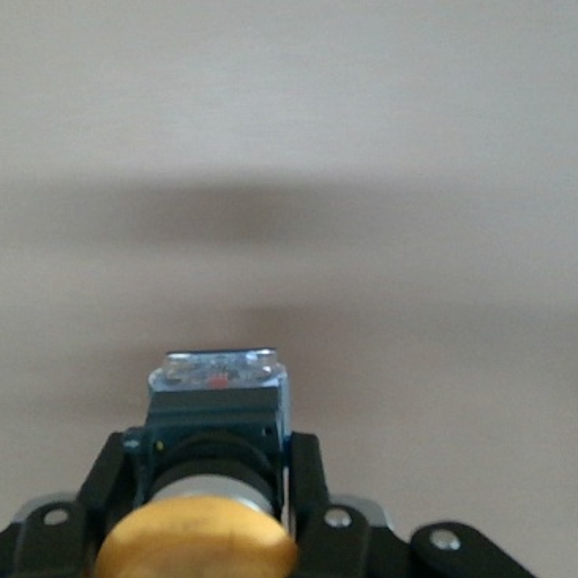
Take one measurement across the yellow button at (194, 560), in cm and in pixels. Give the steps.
True size ≈ 3.5 cm
Edge pixels: (97, 560), (294, 560)
Apparent size = 294 - 97 = 197 px
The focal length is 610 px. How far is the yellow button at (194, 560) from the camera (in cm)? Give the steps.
Distance = focal length · true size / apparent size = 610 · 3.5 / 197 = 10.8 cm
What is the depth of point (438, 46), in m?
0.265
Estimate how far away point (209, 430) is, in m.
0.140
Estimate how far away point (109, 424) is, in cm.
28.6
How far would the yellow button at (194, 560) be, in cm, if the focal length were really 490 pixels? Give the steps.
Distance = focal length · true size / apparent size = 490 · 3.5 / 197 = 8.7 cm
